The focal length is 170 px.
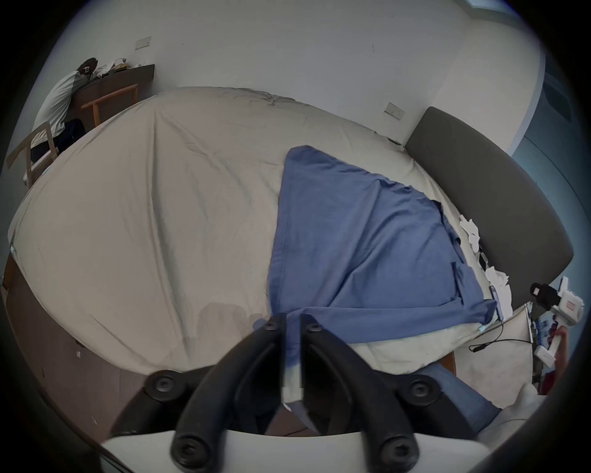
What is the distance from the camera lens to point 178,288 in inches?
6.57

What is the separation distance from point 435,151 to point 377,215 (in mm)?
1132

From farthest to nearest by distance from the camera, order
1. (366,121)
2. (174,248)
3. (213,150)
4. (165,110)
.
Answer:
(366,121)
(165,110)
(213,150)
(174,248)

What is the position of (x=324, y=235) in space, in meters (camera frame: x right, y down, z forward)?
(0.047, -0.003, 0.283)

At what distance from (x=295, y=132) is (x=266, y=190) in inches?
14.98

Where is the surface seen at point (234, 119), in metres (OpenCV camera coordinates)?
(-0.217, -0.416, 0.503)

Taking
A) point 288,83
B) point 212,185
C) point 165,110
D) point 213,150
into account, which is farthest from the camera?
point 288,83

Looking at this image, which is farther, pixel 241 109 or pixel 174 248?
pixel 241 109

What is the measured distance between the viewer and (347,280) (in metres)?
0.23

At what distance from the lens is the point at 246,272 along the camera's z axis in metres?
0.21

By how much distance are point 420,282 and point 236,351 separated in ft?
1.16

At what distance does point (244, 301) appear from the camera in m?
0.19

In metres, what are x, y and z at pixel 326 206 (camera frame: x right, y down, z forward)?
(0.059, -0.060, 0.332)

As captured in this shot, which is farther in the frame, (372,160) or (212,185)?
(372,160)

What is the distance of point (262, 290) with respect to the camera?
0.20 meters

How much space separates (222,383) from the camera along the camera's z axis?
0.04 m

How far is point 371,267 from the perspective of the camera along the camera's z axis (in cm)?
26.7

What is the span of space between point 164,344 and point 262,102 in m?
1.06

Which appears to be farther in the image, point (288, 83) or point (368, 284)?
point (288, 83)

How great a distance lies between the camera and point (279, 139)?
0.47 m

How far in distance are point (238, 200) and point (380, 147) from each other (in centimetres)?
94.1

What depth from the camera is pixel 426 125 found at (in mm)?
959

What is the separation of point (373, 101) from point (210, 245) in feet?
4.96
